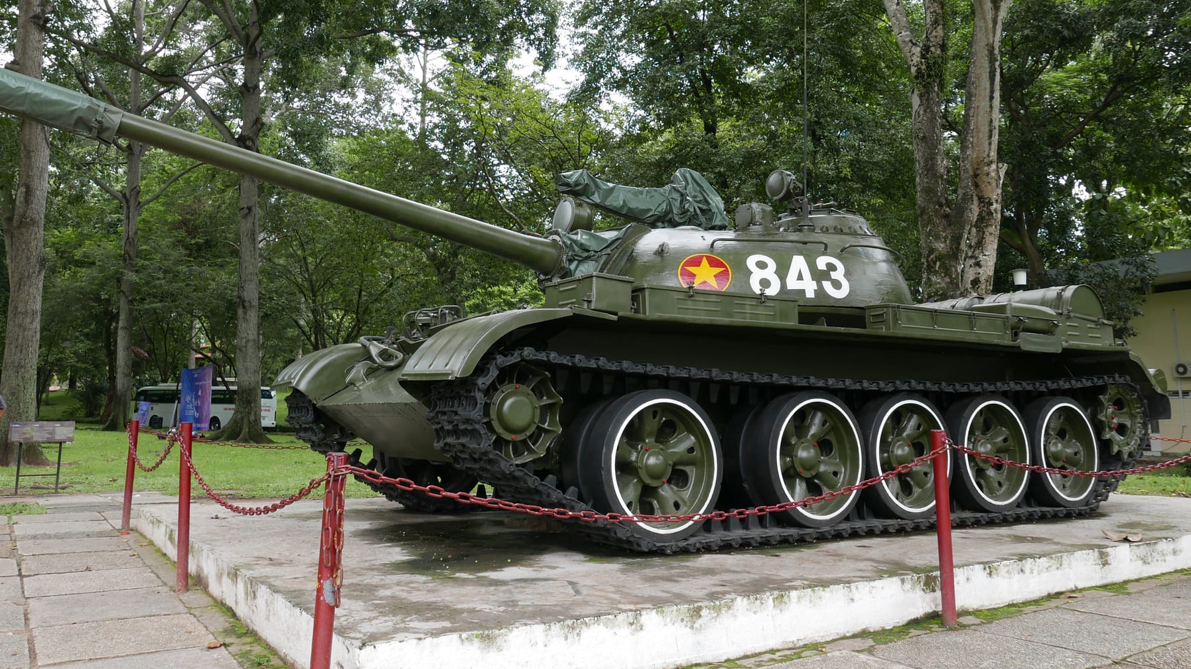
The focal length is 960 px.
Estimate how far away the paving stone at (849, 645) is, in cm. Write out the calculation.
Opposite edges: (824, 647), (875, 644)
Actual span ≈ 26.9 cm
Span in pixels = sqrt((875 - 824)^2 + (647 - 644)^2) = 51 px
Depth = focal length * actual span / span in pixels = 960 * 26.9 / 51 = 506.4 cm
